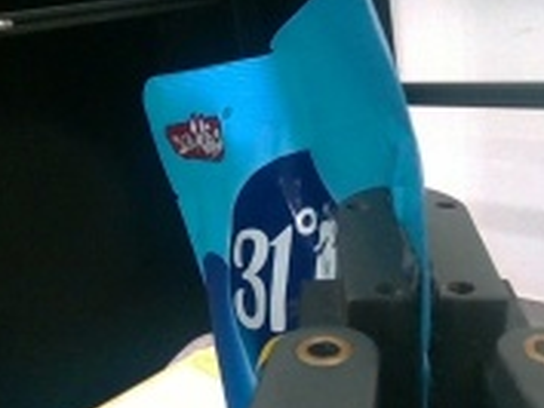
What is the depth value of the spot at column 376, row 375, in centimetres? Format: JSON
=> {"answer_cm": 6.7}
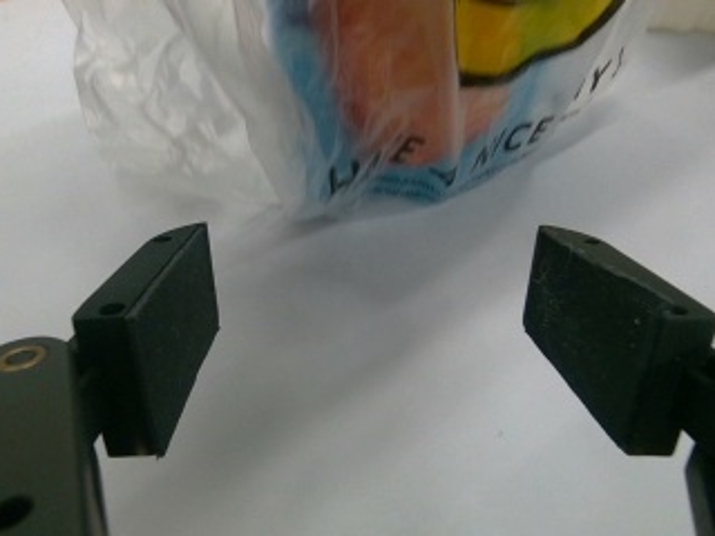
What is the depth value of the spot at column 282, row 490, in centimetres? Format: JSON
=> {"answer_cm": 15.3}
